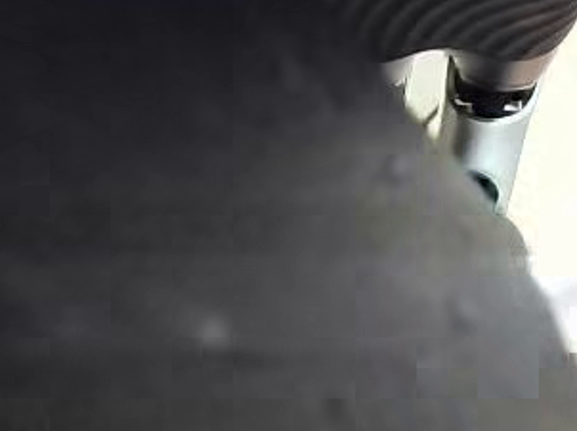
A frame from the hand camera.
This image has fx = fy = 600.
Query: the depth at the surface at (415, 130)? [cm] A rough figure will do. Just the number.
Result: 5
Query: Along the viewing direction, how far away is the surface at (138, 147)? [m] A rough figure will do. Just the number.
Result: 0.04
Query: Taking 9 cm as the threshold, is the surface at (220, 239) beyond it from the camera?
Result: no
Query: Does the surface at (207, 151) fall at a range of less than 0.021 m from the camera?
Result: no
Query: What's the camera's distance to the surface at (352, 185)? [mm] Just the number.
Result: 47
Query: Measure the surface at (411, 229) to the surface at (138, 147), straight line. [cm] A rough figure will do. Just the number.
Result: 2
